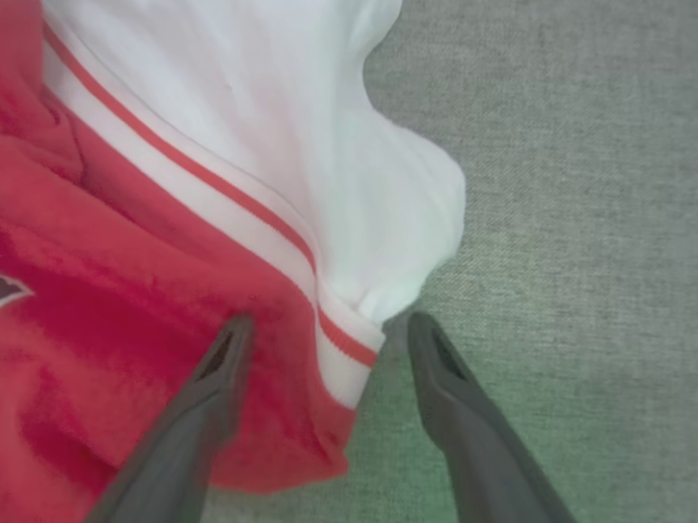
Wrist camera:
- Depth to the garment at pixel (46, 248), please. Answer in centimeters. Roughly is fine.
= 9
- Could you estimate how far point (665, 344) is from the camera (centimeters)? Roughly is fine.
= 11
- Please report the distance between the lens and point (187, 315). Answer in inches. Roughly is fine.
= 4
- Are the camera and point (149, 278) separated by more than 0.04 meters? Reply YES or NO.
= YES
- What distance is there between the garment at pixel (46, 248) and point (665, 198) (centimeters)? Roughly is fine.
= 17
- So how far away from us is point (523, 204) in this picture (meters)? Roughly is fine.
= 0.11
